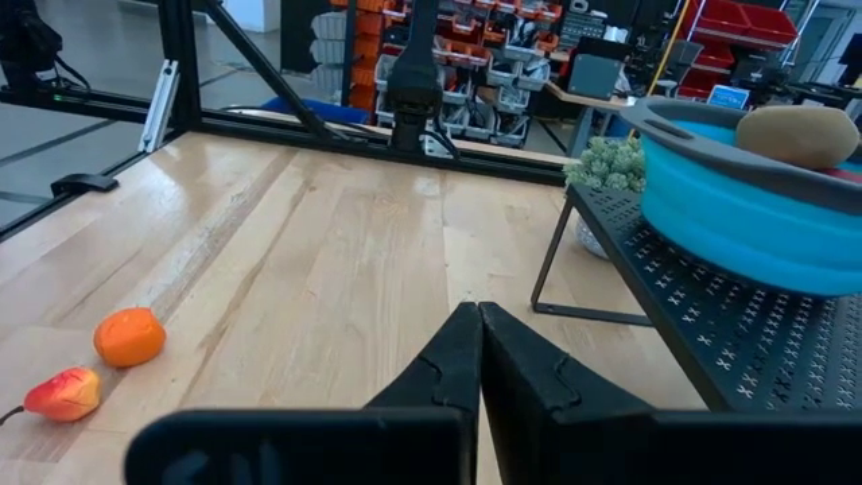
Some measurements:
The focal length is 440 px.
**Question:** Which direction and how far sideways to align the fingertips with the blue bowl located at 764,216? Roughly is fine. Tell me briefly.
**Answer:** Around 166 millimeters right.

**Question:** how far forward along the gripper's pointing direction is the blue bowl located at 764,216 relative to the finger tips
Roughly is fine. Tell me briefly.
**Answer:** About 124 millimeters, forward only.

